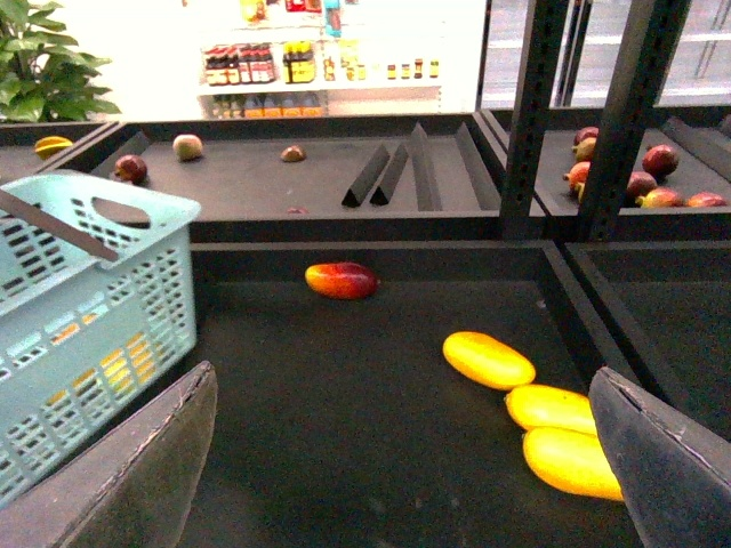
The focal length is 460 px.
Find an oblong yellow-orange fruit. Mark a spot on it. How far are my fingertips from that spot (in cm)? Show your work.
Where the fingertips would meet: pixel (401, 381), depth ~ 10.0 cm
Oblong yellow-orange fruit: pixel (486, 360), depth ~ 60.1 cm
Ahead = object depth - fingertip depth = 60.1 - 10.0 = 50.1 cm
Right of the fingertips ~ 15.1 cm
Down from the fingertips ~ 8.4 cm
Total distance = sqrt(ahead**2 + right**2 + down**2) = sqrt(50.1**2 + 15.1**2 + 8.4**2) = 53.0 cm
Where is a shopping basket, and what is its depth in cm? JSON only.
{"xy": [95, 325], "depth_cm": 45.7}
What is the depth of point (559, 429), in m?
0.504
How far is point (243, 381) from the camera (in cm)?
62.5
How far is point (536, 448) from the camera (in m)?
0.491
